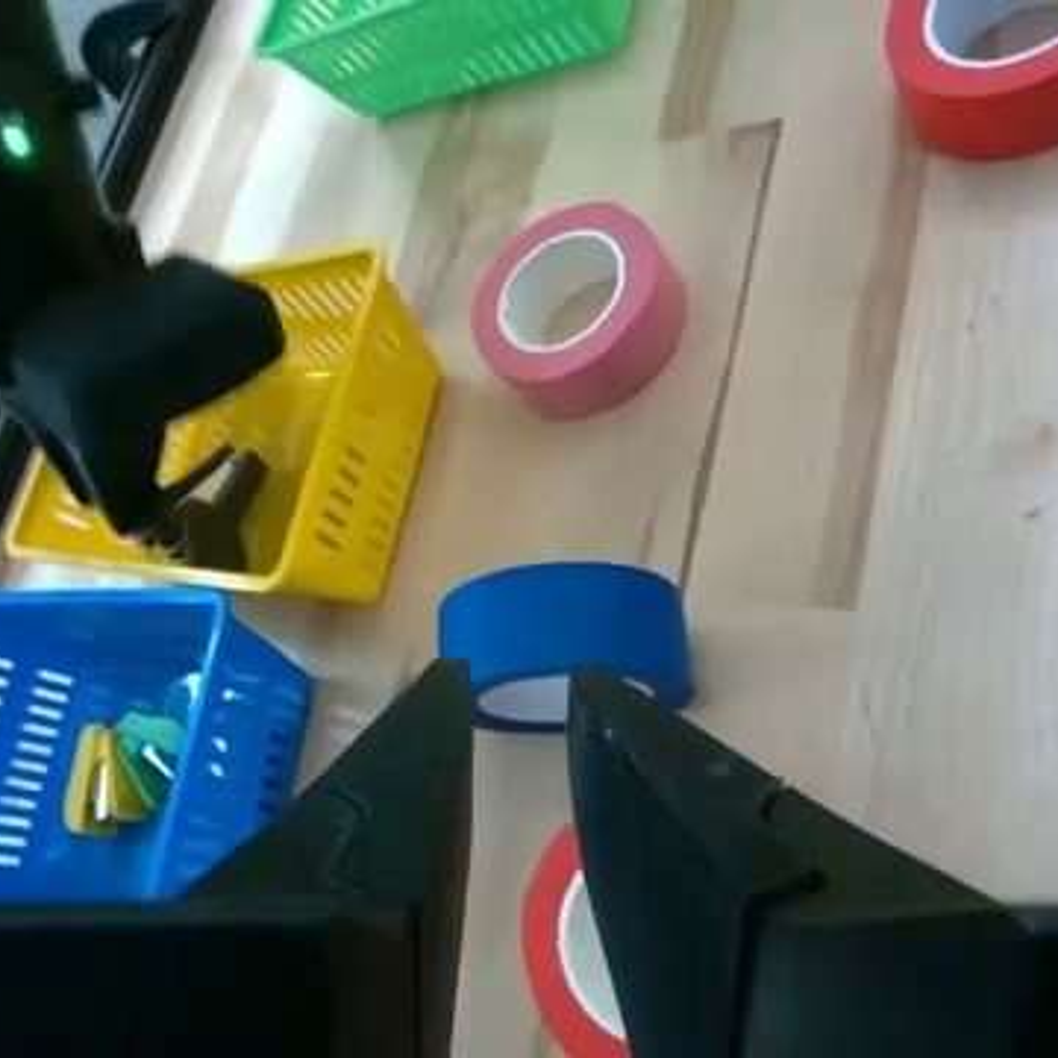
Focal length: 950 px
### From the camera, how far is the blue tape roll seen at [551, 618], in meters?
0.209 m

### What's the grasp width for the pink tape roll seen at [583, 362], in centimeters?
5.8 cm

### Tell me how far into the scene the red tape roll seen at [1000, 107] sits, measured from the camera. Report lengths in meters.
0.231 m

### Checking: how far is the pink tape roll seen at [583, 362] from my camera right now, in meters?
0.271 m

